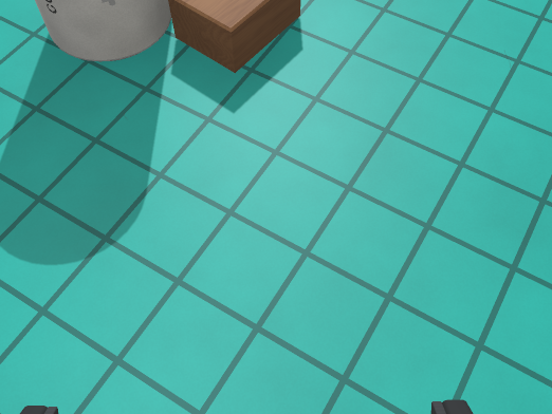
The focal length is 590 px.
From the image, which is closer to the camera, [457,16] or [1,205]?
[1,205]

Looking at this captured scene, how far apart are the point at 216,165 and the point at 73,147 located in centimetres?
6.9

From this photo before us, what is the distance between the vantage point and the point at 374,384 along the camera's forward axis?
0.719ft

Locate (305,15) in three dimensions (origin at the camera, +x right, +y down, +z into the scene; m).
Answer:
(0.016, -0.106, 0.324)

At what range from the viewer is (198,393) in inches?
8.59

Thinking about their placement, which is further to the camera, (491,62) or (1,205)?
(491,62)

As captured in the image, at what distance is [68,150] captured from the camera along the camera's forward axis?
0.28m

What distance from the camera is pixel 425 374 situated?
221 mm

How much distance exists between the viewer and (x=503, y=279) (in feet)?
0.79

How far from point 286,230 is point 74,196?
3.78 inches

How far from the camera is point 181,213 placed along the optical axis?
10.17 inches

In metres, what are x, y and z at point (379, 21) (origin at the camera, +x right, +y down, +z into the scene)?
(0.056, -0.102, 0.321)

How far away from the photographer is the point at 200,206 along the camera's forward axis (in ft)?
0.85

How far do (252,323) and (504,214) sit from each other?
0.393 ft

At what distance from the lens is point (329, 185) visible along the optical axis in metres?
0.27

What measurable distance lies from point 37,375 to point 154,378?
0.145 feet
